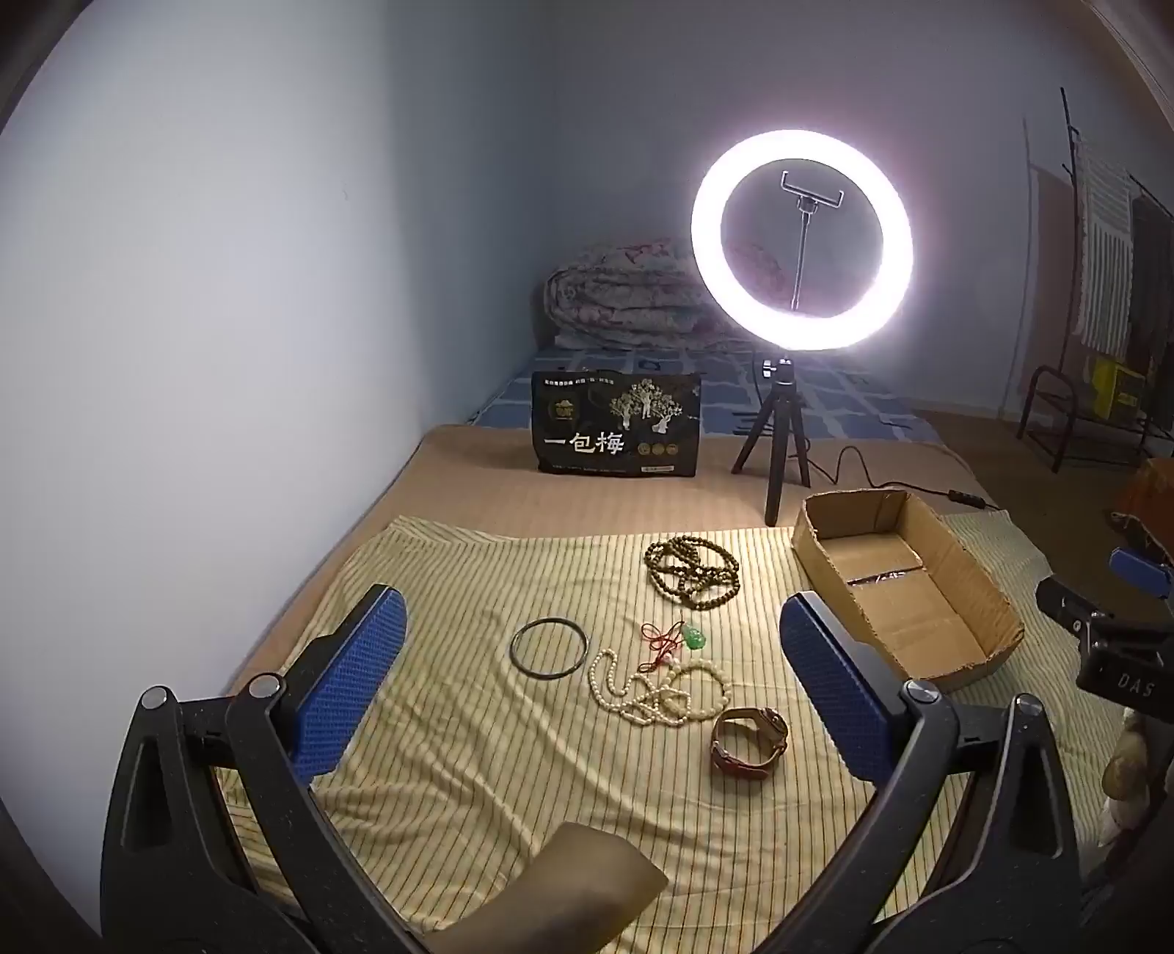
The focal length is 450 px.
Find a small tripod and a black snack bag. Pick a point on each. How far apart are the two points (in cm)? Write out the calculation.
Small tripod: at (784, 402), depth ≈ 52.4 cm
Black snack bag: at (593, 422), depth ≈ 63.0 cm
Gap across the image ≈ 23.8 cm
Depth gap = 63.0 − 52.4 = 10.6 cm
Distance = √(gap across the image² + depth gap²) = √(23.8² + 10.6²) = 26.1 cm
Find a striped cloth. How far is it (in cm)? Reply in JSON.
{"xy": [467, 759], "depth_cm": 28.6}
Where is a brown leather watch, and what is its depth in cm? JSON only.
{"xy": [772, 726], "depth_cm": 28.3}
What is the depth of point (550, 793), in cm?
26.5
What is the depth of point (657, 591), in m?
0.448
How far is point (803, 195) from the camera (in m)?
0.384
